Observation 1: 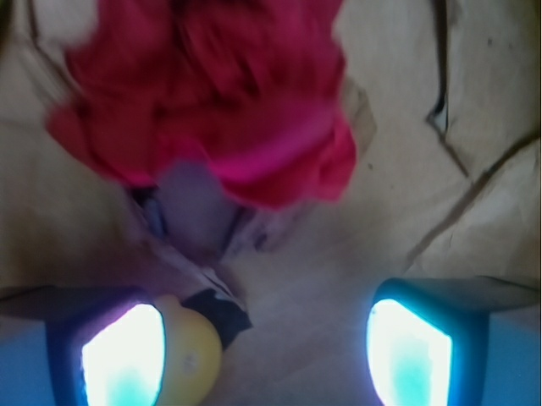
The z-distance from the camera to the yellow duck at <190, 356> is 8.4 centimeters.
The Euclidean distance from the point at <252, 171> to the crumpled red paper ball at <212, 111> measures 1.2 centimeters.
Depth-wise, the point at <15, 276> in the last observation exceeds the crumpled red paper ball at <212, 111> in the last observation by 3.5 centimeters.
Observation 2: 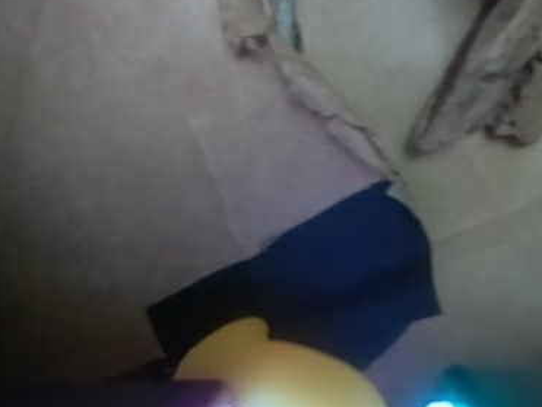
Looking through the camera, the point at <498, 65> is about 6.3 centimeters away.
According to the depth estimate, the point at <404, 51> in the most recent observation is 7.6 centimeters from the camera.
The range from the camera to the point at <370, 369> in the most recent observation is 8.3 centimeters.
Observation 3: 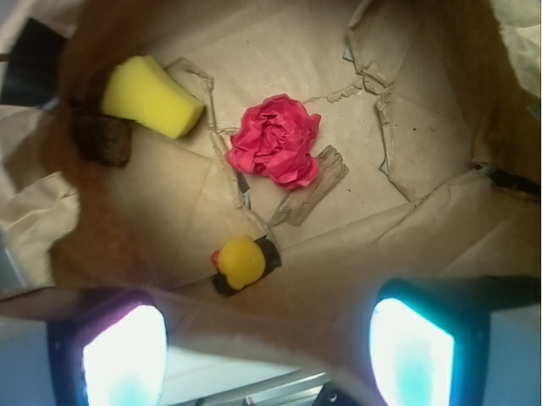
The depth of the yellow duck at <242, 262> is 19.2 centimeters.
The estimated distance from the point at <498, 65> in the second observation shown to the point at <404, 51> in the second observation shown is 1.7 centimeters.
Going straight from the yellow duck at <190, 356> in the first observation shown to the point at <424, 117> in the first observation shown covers 11.0 centimeters.
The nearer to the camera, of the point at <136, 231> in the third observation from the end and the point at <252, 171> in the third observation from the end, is the point at <252, 171> in the third observation from the end.
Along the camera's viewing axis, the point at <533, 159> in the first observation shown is 9.3 centimeters out.
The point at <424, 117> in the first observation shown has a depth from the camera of 9.3 centimeters.
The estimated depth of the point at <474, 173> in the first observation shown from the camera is 10.2 centimeters.
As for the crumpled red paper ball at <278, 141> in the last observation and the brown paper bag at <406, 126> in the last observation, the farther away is the brown paper bag.
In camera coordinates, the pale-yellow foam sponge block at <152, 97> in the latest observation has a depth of 16.9 centimeters.
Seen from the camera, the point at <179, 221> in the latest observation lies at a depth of 21.1 centimeters.
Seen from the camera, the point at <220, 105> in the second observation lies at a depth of 7.5 centimeters.
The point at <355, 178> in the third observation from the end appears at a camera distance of 9.6 centimeters.
